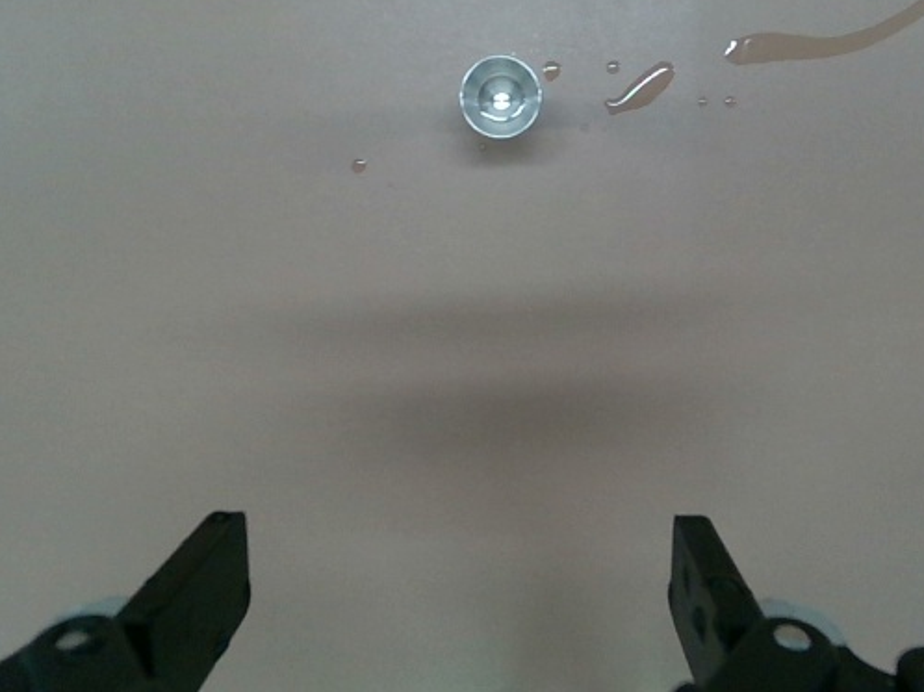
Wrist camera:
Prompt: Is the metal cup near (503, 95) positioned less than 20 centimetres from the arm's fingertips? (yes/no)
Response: No.

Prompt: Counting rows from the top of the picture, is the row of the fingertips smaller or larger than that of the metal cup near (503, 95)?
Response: Larger.

